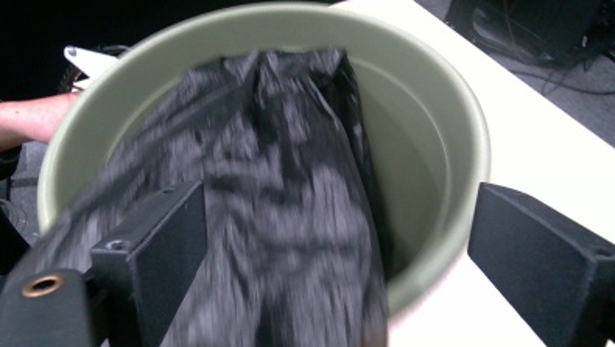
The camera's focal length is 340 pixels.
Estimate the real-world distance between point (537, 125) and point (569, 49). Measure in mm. 1310 mm.
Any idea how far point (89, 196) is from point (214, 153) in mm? 56 mm.
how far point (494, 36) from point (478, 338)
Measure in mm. 1636 mm.
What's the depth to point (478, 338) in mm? 283 mm.
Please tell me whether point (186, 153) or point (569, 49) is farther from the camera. Point (569, 49).
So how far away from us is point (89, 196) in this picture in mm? 141 mm.
